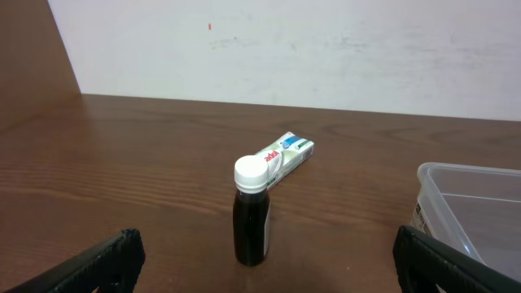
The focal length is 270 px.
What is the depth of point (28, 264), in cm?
26.6
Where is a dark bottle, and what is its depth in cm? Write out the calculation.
Position in the image: (252, 198)
Edge pixels: (233, 210), (269, 211)
Apparent span = sqrt((269 - 233)^2 + (211 - 210)^2) = 36 px
Real span: about 3.4 cm
Depth = focal length * real span / apparent span = 270 * 3.4 / 36 = 25.5 cm
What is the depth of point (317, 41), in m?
0.536
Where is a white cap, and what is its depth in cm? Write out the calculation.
Position in the image: (250, 165)
Edge pixels: (251, 155), (251, 193)
Apparent span = 193 - 155 = 38 px
Real span: about 3.3 cm
Depth = focal length * real span / apparent span = 270 * 3.3 / 38 = 23.4 cm
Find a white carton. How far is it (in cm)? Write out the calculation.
Position in the image: (290, 150)
Edge pixels: (273, 143), (293, 169)
Apparent span = sqrt((293 - 273)^2 + (169 - 143)^2) = 33 px
Real span: about 5.0 cm
Depth = focal length * real span / apparent span = 270 * 5.0 / 33 = 40.9 cm
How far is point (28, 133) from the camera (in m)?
0.493
